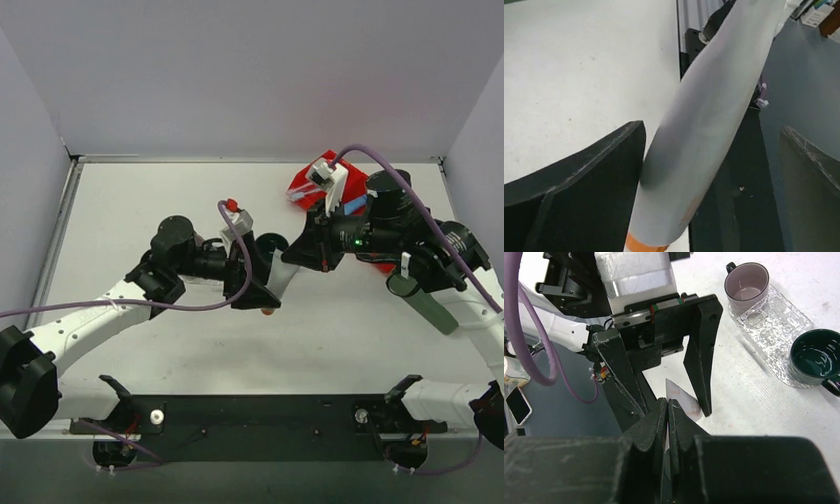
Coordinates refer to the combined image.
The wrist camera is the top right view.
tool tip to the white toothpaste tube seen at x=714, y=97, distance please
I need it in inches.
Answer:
1.9 inches
